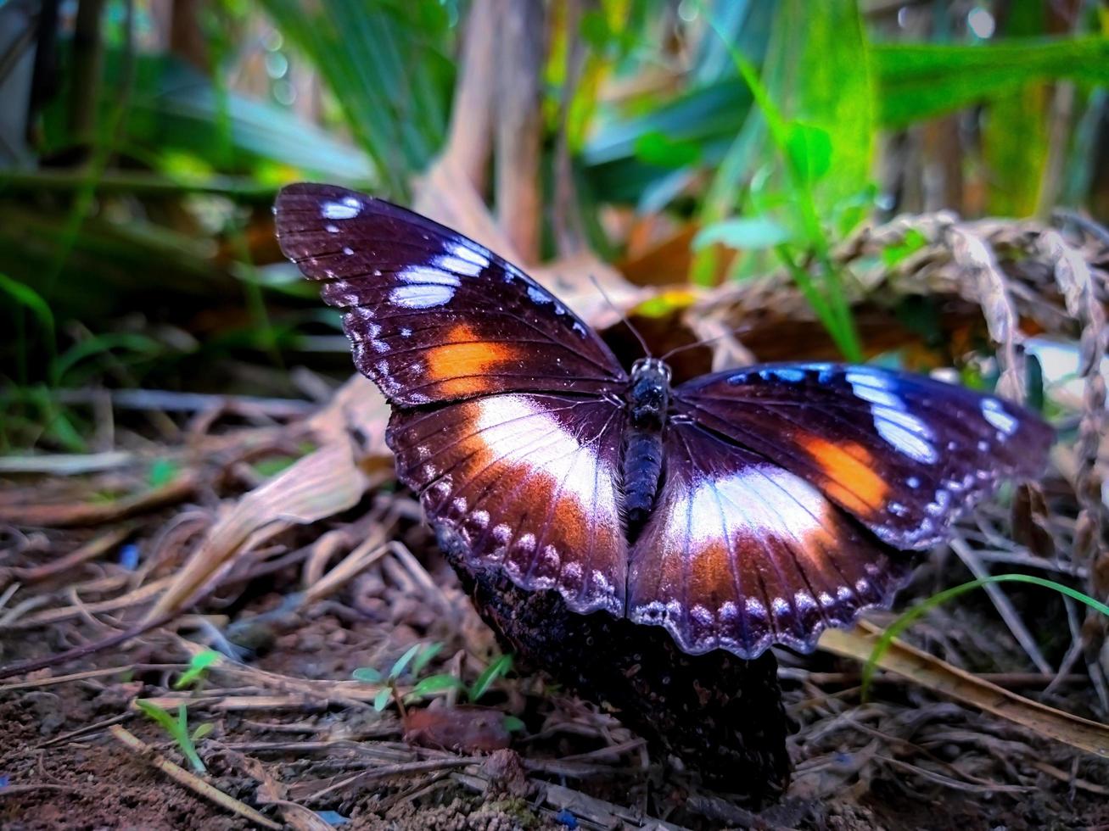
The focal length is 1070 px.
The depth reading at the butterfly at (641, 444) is 11.1 cm.
